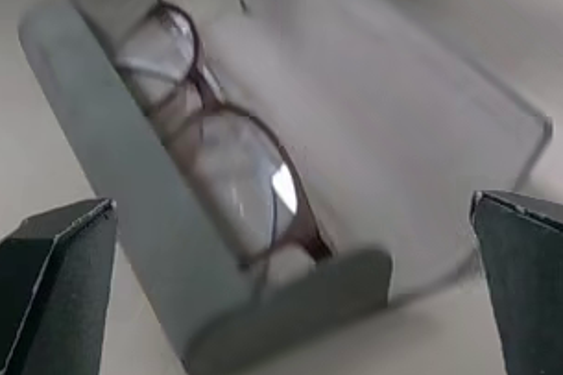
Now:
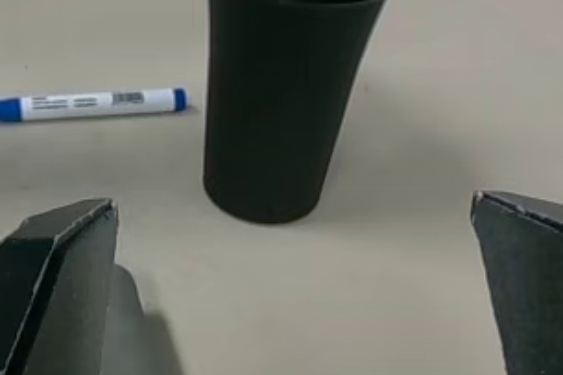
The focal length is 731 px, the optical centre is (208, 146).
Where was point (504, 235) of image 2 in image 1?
on the gripper
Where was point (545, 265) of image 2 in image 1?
on the gripper
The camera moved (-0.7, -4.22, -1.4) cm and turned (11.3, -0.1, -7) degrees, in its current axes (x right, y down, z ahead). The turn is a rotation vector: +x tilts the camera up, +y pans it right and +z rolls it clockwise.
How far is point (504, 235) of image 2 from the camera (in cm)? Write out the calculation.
Same point in image 1: it moves with the camera, so can't triangulate
Estimated depth ~ 9.5 cm
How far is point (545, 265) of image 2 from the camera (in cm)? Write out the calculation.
Same point in image 1: it moves with the camera, so can't triangulate
Estimated depth ~ 8.3 cm
